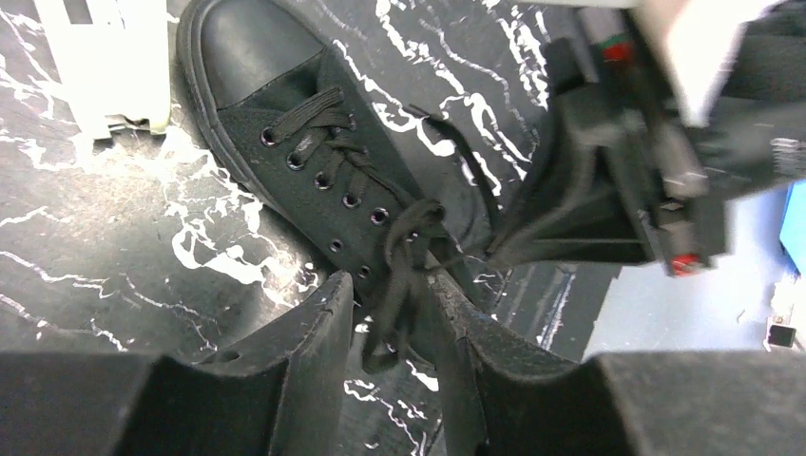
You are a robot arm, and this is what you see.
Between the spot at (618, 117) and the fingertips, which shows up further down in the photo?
the fingertips
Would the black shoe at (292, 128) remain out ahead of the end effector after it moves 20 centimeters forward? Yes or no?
no
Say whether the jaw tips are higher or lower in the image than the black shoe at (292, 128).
lower
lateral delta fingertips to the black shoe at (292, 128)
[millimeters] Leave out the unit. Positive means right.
-46
